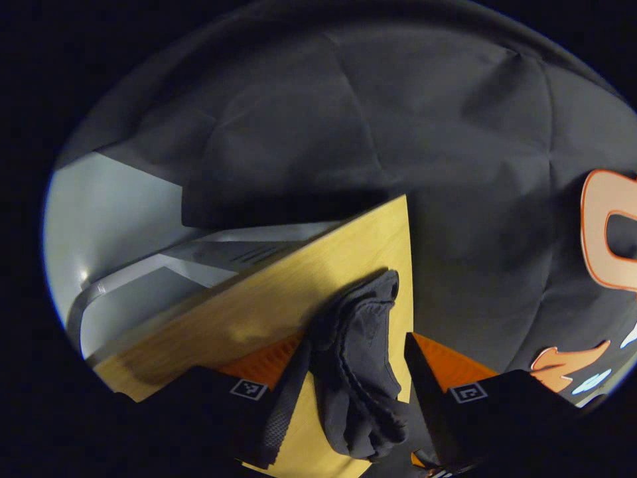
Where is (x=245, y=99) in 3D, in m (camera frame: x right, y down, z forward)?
(-0.186, -0.352, 0.365)

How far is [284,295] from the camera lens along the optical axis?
12.2cm

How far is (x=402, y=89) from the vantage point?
0.291 meters

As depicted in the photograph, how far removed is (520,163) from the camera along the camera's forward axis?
242mm

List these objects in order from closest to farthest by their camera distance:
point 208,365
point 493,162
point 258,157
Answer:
point 208,365
point 493,162
point 258,157

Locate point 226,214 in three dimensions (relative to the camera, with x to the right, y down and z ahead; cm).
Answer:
(-34.3, -10.0, 73.0)

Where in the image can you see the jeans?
[361,358]

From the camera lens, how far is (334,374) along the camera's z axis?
113mm

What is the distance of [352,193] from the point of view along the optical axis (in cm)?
48.8

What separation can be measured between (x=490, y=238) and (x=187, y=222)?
1120mm

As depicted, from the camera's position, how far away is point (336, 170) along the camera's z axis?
0.475 metres

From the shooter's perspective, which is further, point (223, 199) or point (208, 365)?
point (223, 199)

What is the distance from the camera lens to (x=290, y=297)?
0.127 metres

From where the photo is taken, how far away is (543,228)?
24.1cm

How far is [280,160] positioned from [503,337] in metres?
0.779

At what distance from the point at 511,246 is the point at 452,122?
31.6 centimetres

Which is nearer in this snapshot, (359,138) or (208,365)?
(208,365)

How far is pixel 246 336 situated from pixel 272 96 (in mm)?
486
